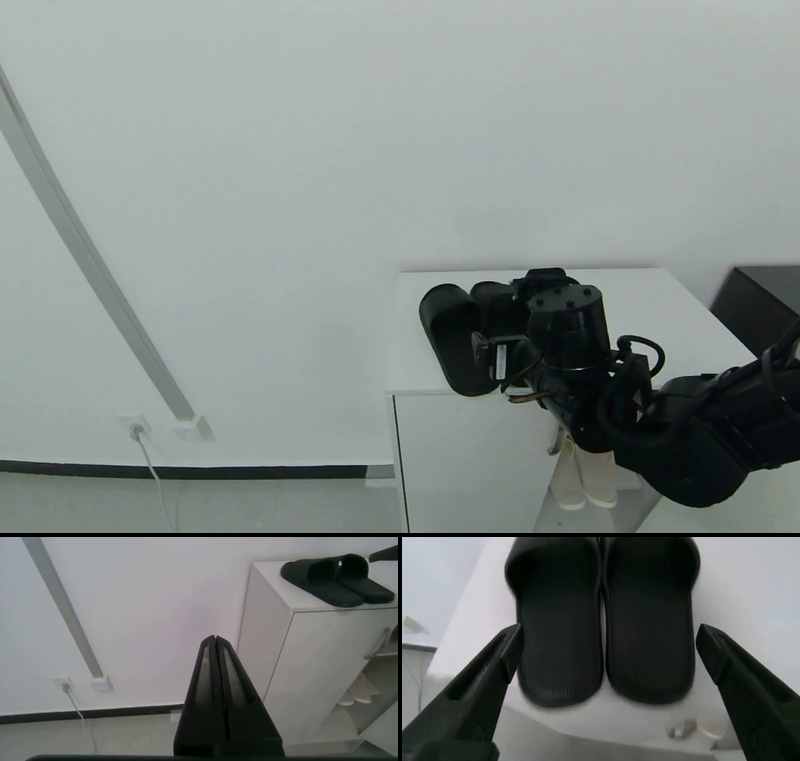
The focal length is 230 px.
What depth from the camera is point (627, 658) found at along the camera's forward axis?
0.622ft

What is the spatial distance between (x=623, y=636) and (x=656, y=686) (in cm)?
4.8

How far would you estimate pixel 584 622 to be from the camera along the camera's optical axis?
7.69 inches

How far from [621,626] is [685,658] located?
0.190 feet

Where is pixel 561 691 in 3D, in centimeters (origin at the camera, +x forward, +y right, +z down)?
(18.1, -3.1, 3.3)

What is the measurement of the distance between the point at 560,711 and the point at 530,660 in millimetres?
49

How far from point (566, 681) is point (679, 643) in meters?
0.096

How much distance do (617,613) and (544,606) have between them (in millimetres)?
63

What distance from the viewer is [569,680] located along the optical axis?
183 millimetres

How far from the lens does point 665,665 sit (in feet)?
0.617

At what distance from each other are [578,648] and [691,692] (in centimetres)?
10.0

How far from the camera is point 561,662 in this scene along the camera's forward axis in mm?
187

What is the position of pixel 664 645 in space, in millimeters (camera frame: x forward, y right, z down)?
(191, 52, -3)

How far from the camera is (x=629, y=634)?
0.636 feet

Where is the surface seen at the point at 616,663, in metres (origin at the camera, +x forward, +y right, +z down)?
(0.189, 0.012, 0.012)

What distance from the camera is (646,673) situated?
7.37 inches

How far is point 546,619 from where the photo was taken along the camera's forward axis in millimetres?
196

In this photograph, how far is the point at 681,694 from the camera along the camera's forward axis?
0.185 m
